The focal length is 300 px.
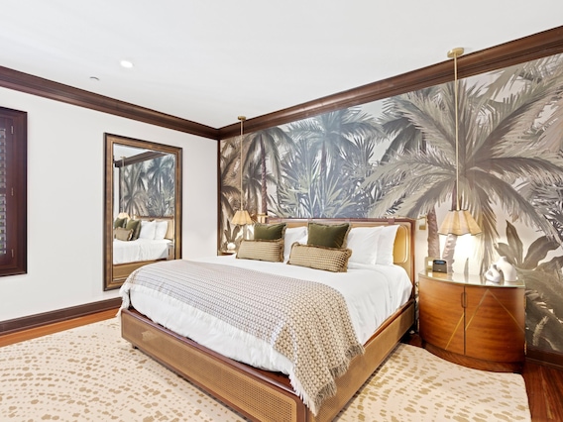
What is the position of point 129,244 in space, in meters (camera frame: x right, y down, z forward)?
(-2.10, 0.46, 4.02)

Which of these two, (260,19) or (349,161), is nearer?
(260,19)

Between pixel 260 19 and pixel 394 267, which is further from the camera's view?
pixel 394 267

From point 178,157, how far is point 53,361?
3057mm

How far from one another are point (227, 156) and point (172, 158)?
97 centimetres

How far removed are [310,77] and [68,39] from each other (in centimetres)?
226

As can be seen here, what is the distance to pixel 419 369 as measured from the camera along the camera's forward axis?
2.43m

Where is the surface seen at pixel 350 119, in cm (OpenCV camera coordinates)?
(84, -113, 371)

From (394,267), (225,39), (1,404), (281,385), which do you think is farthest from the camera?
(394,267)

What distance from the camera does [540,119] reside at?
2.63 m

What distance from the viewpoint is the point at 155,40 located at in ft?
8.18

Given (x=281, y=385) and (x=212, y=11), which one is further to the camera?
(x=212, y=11)

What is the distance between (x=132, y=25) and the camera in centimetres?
229

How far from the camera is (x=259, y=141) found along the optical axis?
15.4 ft

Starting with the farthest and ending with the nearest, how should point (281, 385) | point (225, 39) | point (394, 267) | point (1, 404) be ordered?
point (394, 267), point (225, 39), point (1, 404), point (281, 385)

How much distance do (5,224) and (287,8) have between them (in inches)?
135

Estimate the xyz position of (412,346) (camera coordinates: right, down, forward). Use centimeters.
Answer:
(124, 128, 288)

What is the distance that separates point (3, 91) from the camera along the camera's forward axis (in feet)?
9.77

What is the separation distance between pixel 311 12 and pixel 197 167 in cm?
326

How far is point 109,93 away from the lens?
3591 millimetres

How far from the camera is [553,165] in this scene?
101 inches

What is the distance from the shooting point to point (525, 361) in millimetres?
2638

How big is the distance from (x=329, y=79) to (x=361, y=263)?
2020mm
